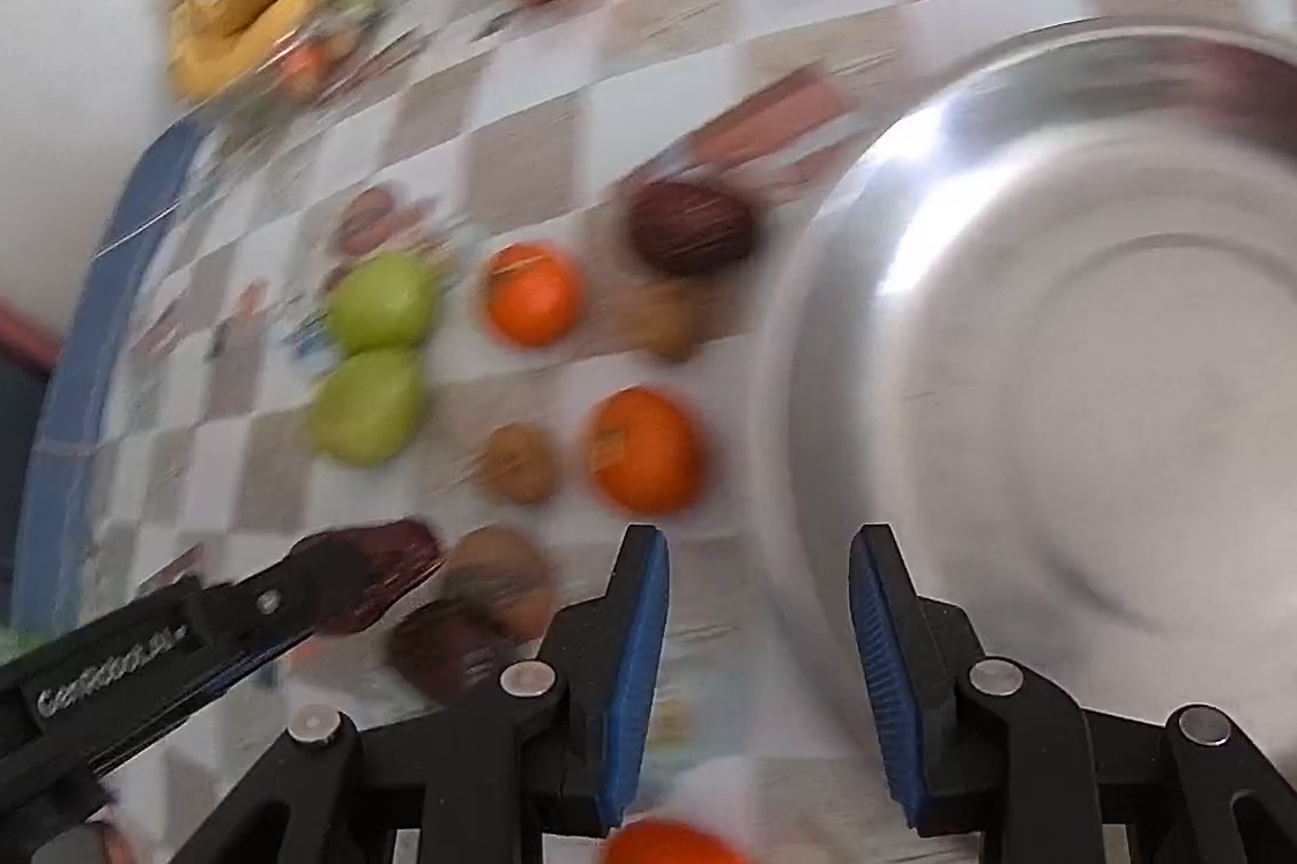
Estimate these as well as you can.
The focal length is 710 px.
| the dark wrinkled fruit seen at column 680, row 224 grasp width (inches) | 1.5 |
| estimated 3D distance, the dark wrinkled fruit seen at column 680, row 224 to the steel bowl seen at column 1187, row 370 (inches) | 5.8 |
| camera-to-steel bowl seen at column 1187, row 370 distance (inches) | 6.4 |
